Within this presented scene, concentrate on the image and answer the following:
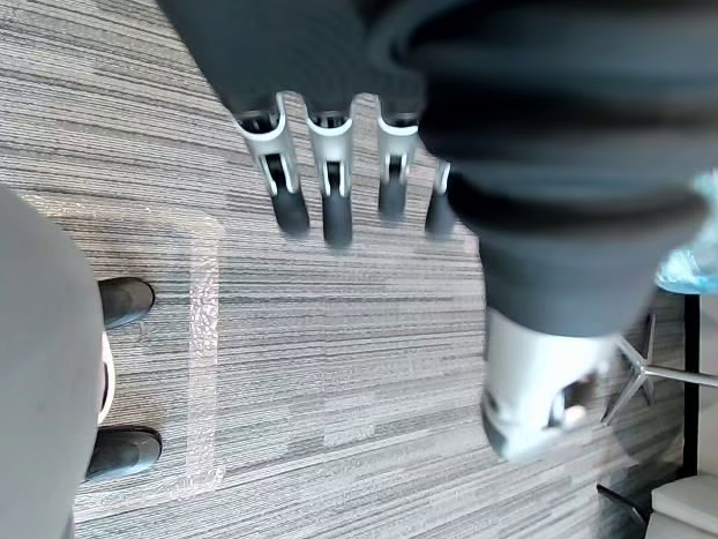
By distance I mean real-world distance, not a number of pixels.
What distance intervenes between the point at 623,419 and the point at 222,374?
4.272 feet

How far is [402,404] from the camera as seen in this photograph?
0.714m

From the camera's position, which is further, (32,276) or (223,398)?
(223,398)

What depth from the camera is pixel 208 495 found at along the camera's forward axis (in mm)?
544

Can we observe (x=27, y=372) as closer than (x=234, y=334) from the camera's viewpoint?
Yes

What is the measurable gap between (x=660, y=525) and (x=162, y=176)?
140.0cm

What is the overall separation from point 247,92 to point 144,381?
0.558 metres

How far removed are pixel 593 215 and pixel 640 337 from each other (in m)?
1.391

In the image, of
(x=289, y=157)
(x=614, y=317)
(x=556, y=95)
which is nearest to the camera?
(x=556, y=95)

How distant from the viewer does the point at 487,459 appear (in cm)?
82.8

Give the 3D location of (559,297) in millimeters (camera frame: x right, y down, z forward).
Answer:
(53, 7, 89)

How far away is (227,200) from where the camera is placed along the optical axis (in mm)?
563

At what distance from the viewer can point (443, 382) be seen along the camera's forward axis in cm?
76.8

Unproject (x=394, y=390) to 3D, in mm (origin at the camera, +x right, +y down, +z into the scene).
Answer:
(75, 248, 707)

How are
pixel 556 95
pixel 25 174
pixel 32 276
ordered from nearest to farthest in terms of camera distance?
pixel 556 95, pixel 32 276, pixel 25 174

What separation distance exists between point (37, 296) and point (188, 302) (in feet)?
1.186

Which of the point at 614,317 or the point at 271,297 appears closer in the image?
the point at 614,317

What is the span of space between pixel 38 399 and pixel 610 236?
0.825 feet

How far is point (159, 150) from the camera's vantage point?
519 millimetres

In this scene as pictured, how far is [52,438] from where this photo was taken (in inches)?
7.46

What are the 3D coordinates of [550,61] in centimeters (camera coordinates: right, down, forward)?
(2.8, -3.1, 5.1)

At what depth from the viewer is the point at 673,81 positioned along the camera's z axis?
0.051 meters

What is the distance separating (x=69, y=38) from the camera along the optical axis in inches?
18.69
